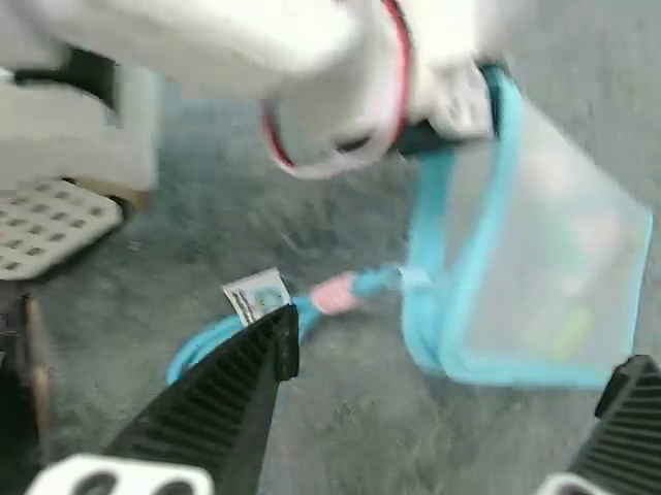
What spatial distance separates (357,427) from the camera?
0.848 ft

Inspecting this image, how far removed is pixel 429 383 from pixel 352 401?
47mm

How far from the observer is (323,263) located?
0.865 ft

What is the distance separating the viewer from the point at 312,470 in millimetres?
249

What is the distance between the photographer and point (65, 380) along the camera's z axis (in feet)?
0.730

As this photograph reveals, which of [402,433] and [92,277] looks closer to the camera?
[92,277]

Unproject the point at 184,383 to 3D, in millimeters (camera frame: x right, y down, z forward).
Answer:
(-33, 28, 98)

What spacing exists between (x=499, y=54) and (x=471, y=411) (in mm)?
232

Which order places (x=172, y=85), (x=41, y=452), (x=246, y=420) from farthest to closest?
(x=172, y=85), (x=41, y=452), (x=246, y=420)

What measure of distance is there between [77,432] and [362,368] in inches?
5.68

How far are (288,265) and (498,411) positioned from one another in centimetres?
15.5

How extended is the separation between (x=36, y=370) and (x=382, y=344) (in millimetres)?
174

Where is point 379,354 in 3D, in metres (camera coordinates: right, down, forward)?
(0.023, 0.061, 0.267)

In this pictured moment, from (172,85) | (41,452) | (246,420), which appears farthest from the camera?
(172,85)

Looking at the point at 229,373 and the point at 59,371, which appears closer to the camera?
the point at 229,373

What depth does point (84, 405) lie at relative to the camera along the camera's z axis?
0.733ft

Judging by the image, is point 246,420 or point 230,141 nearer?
point 246,420

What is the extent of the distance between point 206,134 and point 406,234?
5.02 inches

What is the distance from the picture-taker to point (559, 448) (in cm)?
29.2

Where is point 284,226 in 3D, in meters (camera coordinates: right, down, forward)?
(-0.031, -0.012, 0.260)

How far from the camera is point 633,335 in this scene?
0.312 m

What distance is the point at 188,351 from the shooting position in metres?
0.239

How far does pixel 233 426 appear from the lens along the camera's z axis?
3.51 inches
